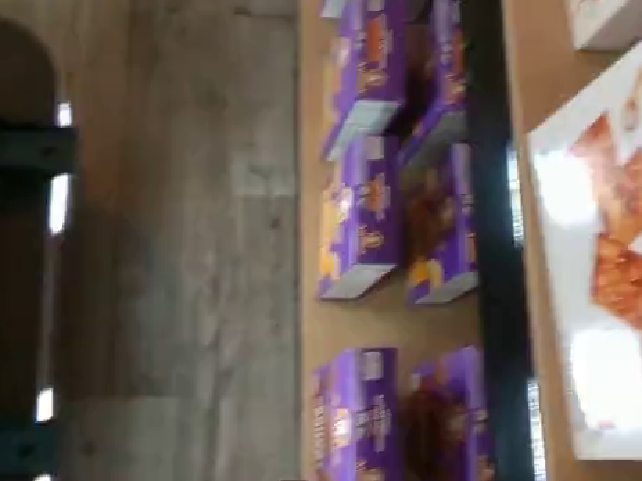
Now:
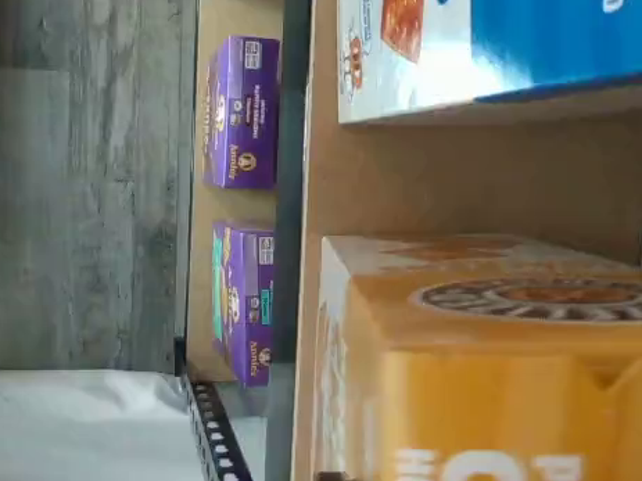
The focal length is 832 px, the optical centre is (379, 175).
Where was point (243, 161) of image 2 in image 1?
[370, 477]
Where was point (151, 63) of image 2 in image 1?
[255, 378]
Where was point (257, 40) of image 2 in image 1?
[378, 351]
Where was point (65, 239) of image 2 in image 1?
out of view
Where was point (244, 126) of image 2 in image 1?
[370, 439]
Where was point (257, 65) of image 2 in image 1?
[379, 375]
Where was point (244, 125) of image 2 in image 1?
[370, 437]
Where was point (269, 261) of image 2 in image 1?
out of view
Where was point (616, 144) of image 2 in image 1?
out of view
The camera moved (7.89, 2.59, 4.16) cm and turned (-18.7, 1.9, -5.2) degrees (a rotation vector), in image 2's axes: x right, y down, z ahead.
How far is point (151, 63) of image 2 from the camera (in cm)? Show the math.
Same point in image 1: (255, 378)
Lens distortion: small
Without the rotation = (255, 378) rotated by (18.7, -1.9, 5.2) degrees = (224, 90)
Disparity in x = 224 - 151 = 73 px
Pixels from centre = 224 - 379 = -155 px
Depth = (focal length * move right - pixels from centre * move ahead) / disparity = (832 * 7.89 - (-155) * 4.16) / 73 = (6564.48 - (-644.8)) / 73 = 7209.28 / 73 = 98.8 cm
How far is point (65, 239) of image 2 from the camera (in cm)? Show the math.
Same point in image 1: out of view, so can't triangulate
Estimated depth ≈ 97.5 cm
